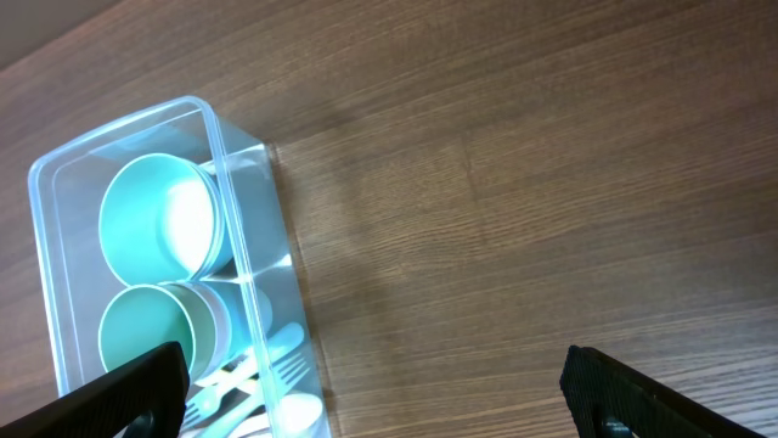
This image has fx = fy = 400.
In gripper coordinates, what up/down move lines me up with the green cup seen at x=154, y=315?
The up/down move of the end effector in its own frame that lines it up with the green cup seen at x=154, y=315 is 113 mm down.

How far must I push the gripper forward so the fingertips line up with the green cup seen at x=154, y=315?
I'd say 158 mm.

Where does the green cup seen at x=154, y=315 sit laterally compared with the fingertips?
170 mm to the left to line up with the green cup seen at x=154, y=315.

